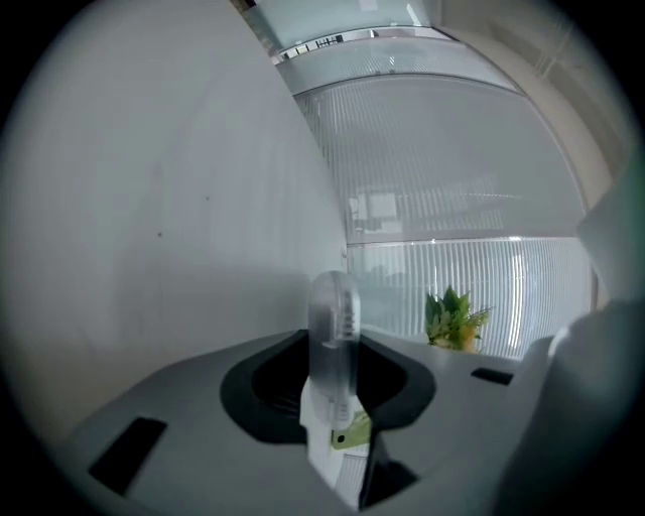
1. For this image, determine the depth of point (292, 183). Give it in centimeters.
~17.1 cm
2. How big is the depth gap between point (381, 324) and point (295, 121), in centimeters?
~30.8 cm
3. Please give distance of point (381, 324) from point (295, 121). Give it in centimeters.
~58.8 cm
4. How far is point (423, 235) from me, looking through this camera, in centimeters?
~45.4 cm
5. Which is the more faraway one, point (334, 118) or point (395, 306)?
point (334, 118)
6. For this image, determine the depth of point (454, 219). Give it in centimeters.
~42.0 cm
7. need distance point (454, 219) to point (334, 118)
Give it in centimeters.
~69.7 cm
